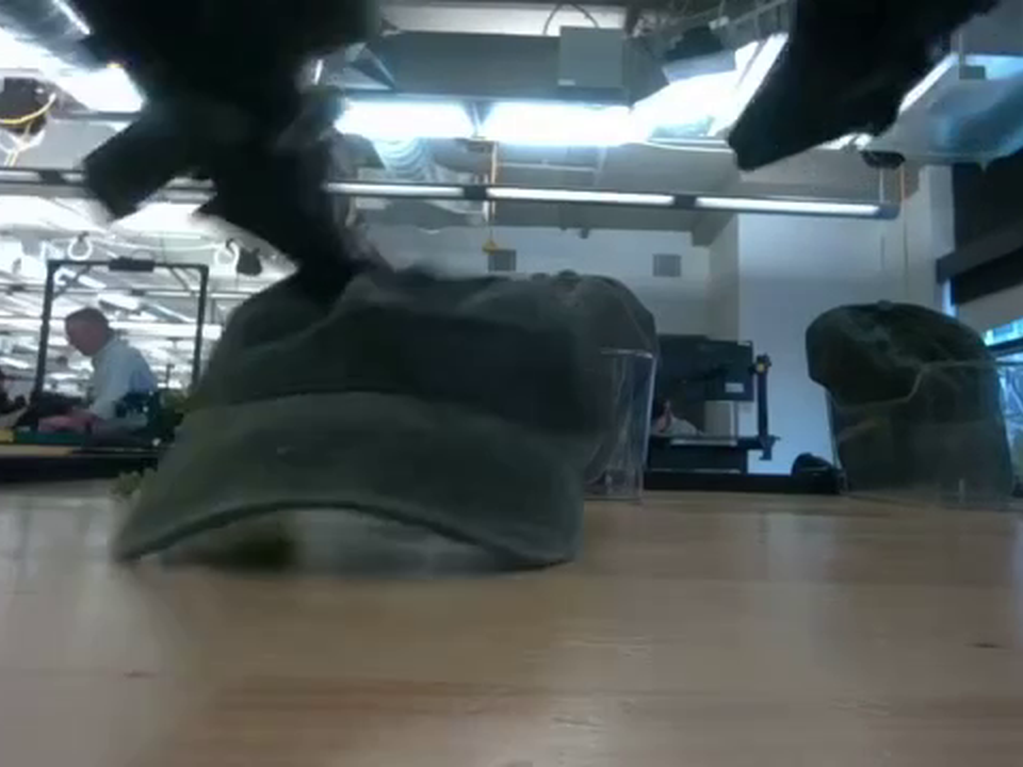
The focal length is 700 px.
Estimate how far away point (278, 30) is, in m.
0.283
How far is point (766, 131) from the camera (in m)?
0.352
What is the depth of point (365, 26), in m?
0.298
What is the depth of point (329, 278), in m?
0.342
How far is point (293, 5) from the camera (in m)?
0.280
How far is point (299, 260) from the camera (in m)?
0.334
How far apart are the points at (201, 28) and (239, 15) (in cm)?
1.6
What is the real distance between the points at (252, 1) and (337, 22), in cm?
3.4
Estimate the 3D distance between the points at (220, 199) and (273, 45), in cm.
6.7
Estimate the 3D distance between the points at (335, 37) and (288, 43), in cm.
1.9
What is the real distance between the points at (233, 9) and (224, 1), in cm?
0.5
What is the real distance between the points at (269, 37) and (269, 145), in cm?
4.3
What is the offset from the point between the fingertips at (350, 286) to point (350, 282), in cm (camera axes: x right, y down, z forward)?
0.2, -0.1, -0.7
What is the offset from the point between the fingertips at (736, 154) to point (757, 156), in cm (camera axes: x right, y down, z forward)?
1.6, -0.4, 1.5
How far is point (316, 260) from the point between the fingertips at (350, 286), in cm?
2.3
